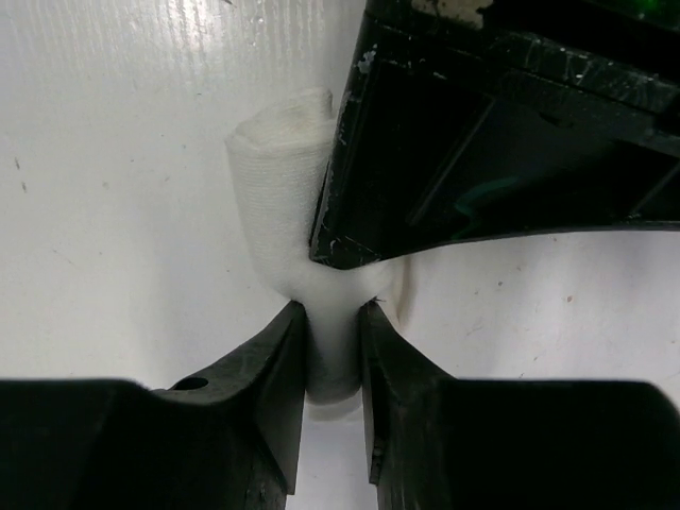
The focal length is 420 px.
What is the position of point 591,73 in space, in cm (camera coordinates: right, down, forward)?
(3.7, -2.8, 6.4)

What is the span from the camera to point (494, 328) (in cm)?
17.4

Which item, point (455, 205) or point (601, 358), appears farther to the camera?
point (601, 358)

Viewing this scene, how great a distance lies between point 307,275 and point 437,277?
0.200 ft

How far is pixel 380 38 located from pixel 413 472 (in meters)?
0.06

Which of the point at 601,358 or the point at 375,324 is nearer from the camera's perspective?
the point at 375,324

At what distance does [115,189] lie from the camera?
14.5 cm

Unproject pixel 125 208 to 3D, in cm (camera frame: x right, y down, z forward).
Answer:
(-7.9, -1.6, 14.8)

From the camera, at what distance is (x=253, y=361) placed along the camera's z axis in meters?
0.09

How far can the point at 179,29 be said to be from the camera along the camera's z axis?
5.15 inches

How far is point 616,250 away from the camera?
166 mm

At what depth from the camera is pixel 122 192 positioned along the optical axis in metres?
0.15

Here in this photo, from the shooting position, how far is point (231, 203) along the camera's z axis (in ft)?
0.49

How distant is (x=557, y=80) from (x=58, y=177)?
0.15m

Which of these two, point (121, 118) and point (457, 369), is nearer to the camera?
point (121, 118)

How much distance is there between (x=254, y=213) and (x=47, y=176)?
8.1cm

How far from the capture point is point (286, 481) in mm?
95

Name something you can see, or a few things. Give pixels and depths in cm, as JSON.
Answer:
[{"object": "sock", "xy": [278, 181], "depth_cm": 11.3}]
